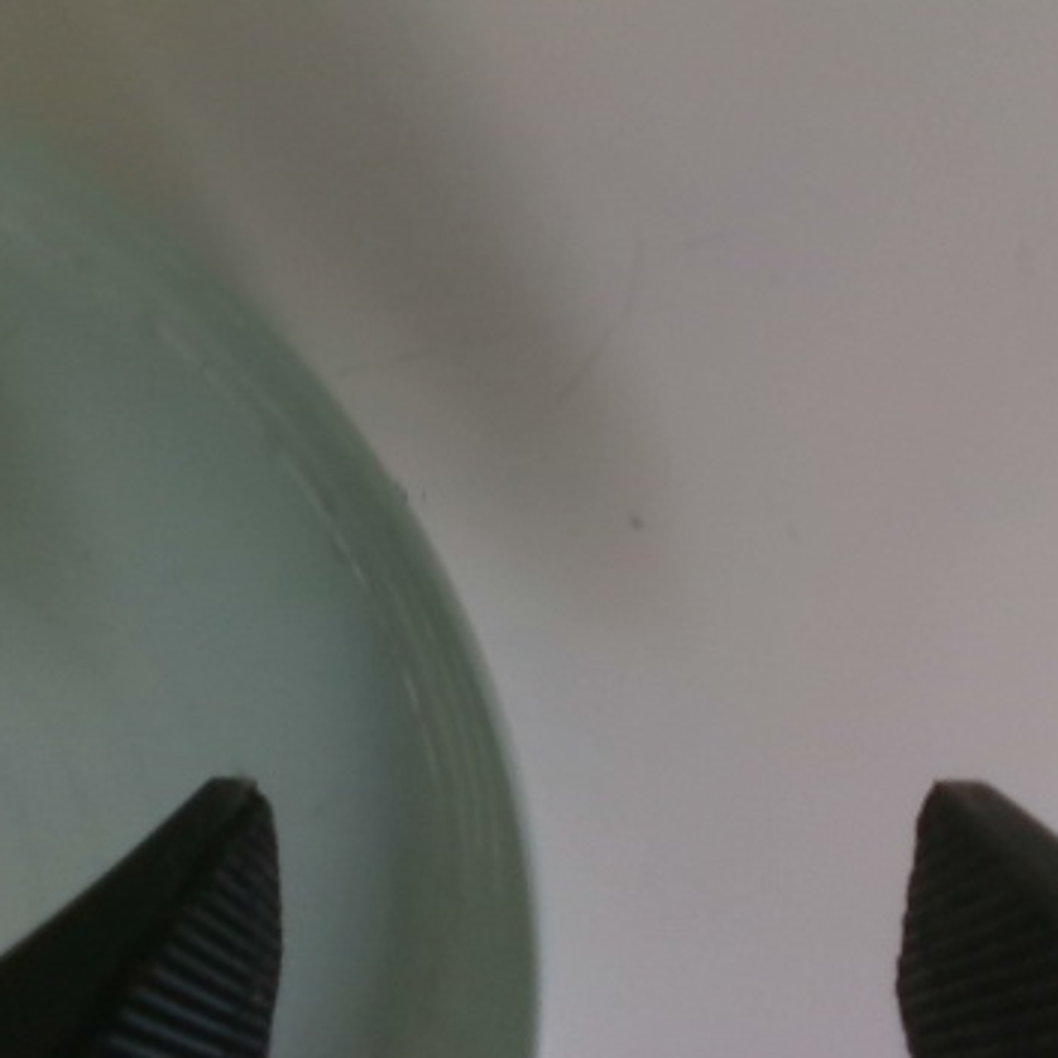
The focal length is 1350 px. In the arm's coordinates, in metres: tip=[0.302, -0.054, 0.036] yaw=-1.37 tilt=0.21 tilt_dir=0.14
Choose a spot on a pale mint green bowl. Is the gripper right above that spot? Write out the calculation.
Pale mint green bowl: pixel (1, 576)
Where the gripper would land: (568, 795)
Gap right in the picture ≈ -0.058 m
Gap up in the picture ≈ 0.024 m
Picture right, in the arm's axes = (cos(yaw), sin(yaw)) = (cos(-1.37), sin(-1.37)) = (0.199, -0.980)
Picture up, in the arm's axes = (-sin(yaw), cos(yaw)) = (0.980, 0.199)
Move = gap right × picture right + gap up × picture up = -0.058 × (0.199, -0.980) + 0.024 × (0.980, 0.199) = (0.012, 0.062) m
Target = tip + move = (0.302, -0.054) + (0.012, 0.062) = (0.314, 0.008) m
Distance to move = √(0.012² + 0.062²) = 0.063 m
Lined up (within 0.02 m)? 0.063 ≥ 0.02, so no
